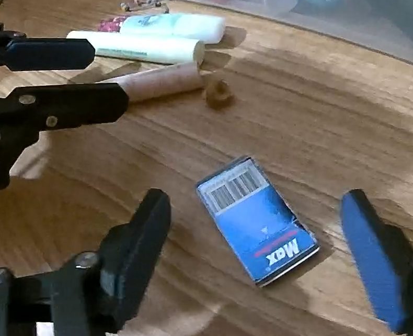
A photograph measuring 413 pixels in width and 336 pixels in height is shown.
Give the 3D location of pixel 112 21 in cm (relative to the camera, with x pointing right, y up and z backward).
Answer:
(-7.3, 10.4, -21.3)

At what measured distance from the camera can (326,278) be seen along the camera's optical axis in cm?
11.1

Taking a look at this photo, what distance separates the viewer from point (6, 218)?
157 mm

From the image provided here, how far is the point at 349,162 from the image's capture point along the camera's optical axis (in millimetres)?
131

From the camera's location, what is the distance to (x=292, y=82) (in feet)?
0.52

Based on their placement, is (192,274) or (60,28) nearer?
(192,274)

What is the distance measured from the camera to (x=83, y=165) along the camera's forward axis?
162 mm

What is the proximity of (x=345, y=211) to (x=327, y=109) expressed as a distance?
0.196 ft

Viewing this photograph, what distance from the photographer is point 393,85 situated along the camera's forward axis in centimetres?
14.4

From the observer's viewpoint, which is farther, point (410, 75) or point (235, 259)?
point (410, 75)

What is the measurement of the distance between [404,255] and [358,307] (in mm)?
41

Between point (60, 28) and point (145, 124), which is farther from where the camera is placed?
point (60, 28)

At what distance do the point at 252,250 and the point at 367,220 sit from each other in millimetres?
44

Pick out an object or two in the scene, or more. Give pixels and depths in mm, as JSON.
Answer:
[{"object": "blue Max box", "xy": [257, 221], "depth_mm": 121}]

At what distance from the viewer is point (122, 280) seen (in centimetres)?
7.6

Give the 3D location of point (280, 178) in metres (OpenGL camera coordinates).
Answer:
(0.031, -0.005, -0.135)

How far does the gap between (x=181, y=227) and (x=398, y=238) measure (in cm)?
8.5

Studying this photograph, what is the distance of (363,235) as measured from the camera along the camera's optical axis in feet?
0.29
